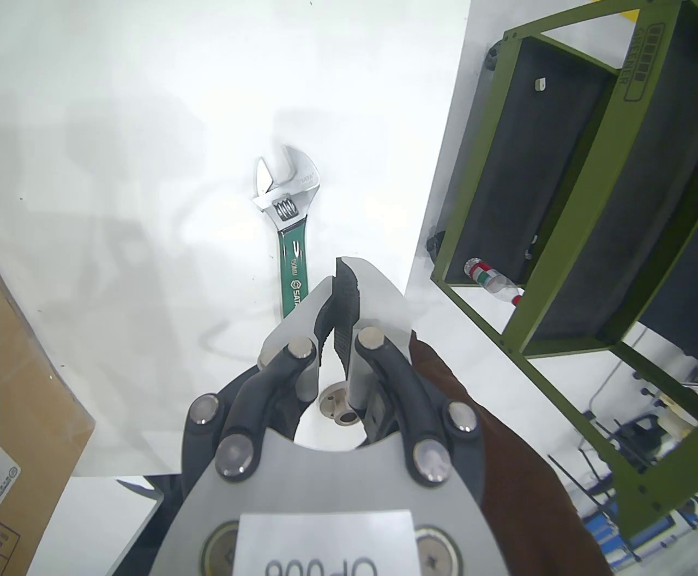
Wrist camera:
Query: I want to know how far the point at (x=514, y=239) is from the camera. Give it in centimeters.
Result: 82.5 centimeters, roughly.
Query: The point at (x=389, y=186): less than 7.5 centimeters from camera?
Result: Nope
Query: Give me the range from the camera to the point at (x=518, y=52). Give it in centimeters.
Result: The point at (x=518, y=52) sits about 53.2 centimeters away.
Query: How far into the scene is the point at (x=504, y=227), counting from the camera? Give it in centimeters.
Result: About 79.5 centimeters.
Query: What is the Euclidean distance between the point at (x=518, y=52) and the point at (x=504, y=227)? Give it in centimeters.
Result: Roughly 45.3 centimeters in a straight line.
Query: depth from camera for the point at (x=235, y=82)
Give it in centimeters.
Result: I'd say 13.2 centimeters.
